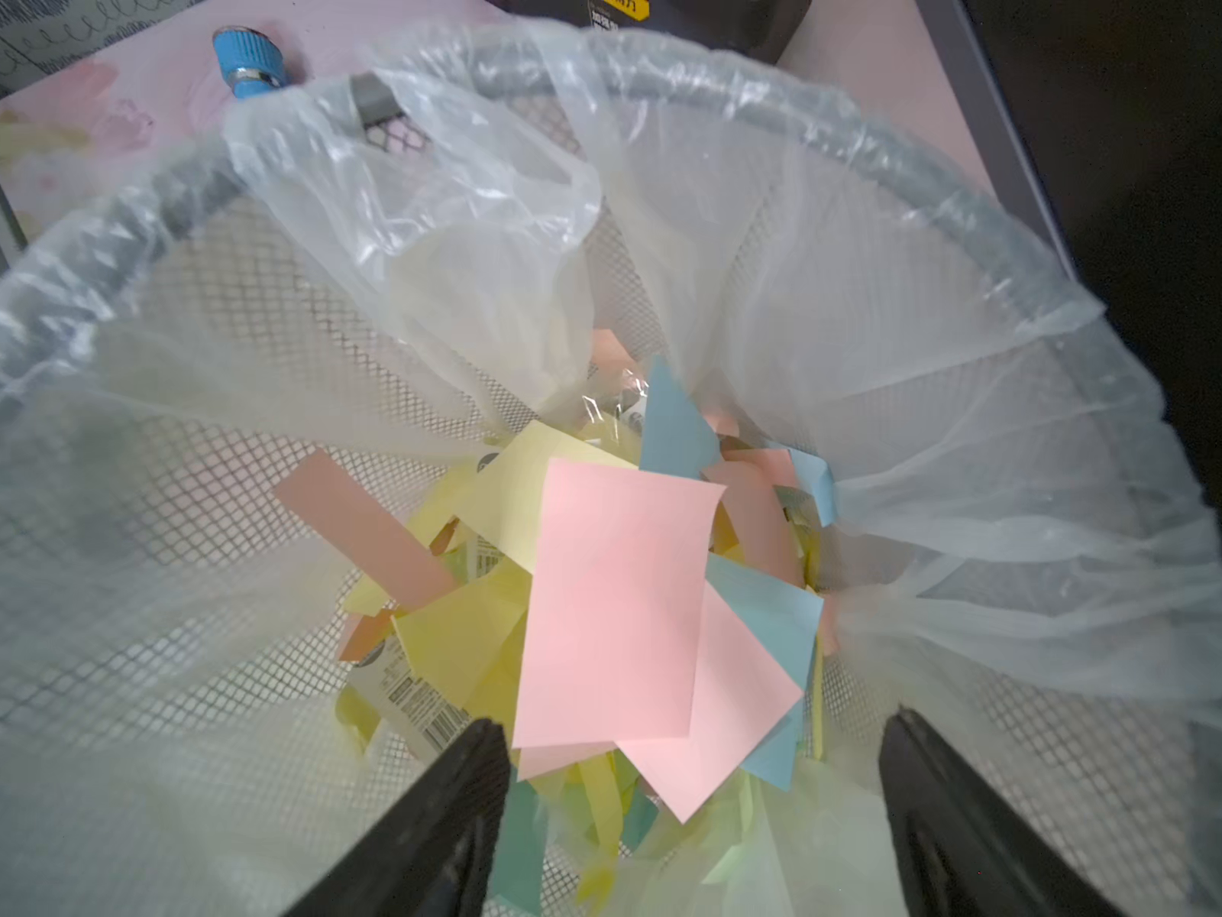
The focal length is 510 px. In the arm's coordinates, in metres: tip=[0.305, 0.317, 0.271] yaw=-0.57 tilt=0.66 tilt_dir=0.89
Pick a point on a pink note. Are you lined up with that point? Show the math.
Pink note: at (749, 692)
Going straight down, the gripper lands at: (673, 671)
Gap right in the image ≈ 0.023 m
Gap up in the image ≈ -0.006 m
Image right, in the arm's axes = (cos(yaw), sin(yaw)) = (cos(-0.57), sin(-0.57)) = (0.842, -0.540)
Image up, in the arm's axes = (-sin(yaw), cos(yaw)) = (0.540, 0.842)
Move = gap right × image right + gap up × image up = 0.023 × (0.842, -0.540) + (-0.006) × (0.540, 0.842) = (0.016, -0.017) m
Goal = tip + move = (0.305, 0.317) + (0.016, -0.017) = (0.321, 0.300) m
Distance to move = √(0.016² + (-0.017)²) = 0.023 m
Lined up (within 0.02 m)? 0.023 ≥ 0.02, so no
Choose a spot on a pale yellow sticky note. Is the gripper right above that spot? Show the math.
Pale yellow sticky note: at (454, 635)
Going straight down, the gripper lands at: (673, 671)
Gap right in the image ≈ -0.072 m
Gap up in the image ≈ 0.007 m
Image right, in the arm's axes = (cos(yaw), sin(yaw)) = (cos(-0.57), sin(-0.57)) = (0.842, -0.540)
Image up, in the arm's axes = (-sin(yaw), cos(yaw)) = (0.540, 0.842)
Move = gap right × image right + gap up × image up = -0.072 × (0.842, -0.540) + 0.007 × (0.540, 0.842) = (-0.057, 0.045) m
Goal = tip + move = (0.305, 0.317) + (-0.057, 0.045) = (0.248, 0.362) m
Distance to move = √((-0.057)² + 0.045²) = 0.073 m
Lined up (within 0.02 m)? 0.073 ≥ 0.02, so no
